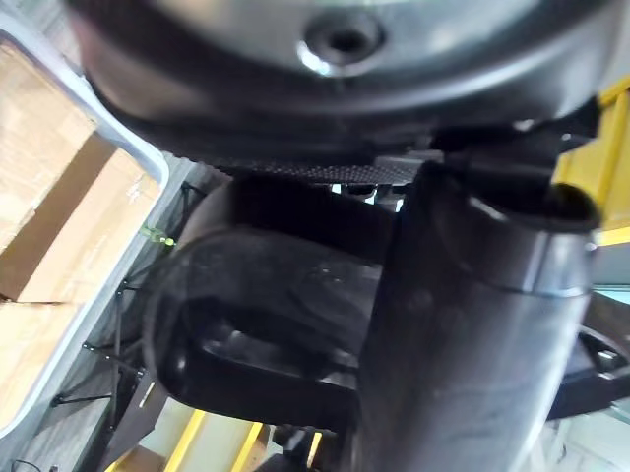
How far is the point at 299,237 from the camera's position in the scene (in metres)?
0.084

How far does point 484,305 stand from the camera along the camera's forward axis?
0.048 meters

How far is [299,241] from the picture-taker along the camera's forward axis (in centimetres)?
8.5

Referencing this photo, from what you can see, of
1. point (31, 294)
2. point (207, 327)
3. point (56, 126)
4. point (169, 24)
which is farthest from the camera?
point (31, 294)

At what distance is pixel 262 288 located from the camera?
120mm

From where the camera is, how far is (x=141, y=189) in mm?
519

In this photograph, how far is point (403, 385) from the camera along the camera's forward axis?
6.1cm

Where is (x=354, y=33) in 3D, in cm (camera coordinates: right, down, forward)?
(0.3, -2.8, 3.8)

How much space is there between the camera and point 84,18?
1.49 inches

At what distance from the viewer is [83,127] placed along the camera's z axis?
0.370 metres

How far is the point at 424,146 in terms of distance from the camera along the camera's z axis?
5.0 cm

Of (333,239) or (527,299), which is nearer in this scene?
(527,299)

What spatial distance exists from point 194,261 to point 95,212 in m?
0.468

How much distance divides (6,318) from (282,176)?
21.11 inches

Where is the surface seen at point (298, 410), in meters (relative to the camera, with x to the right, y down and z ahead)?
(-0.021, 0.111, 0.209)

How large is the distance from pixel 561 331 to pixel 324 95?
53mm

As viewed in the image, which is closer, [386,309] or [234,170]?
[386,309]

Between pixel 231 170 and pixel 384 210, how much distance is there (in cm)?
4.8

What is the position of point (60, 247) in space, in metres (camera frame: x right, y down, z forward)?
(-0.379, -0.010, 0.414)

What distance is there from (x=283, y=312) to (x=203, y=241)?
0.203 feet

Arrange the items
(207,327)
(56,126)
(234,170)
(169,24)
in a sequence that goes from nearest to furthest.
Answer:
(169,24) < (234,170) < (207,327) < (56,126)

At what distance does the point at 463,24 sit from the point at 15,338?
2.074ft

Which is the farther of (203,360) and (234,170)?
(203,360)
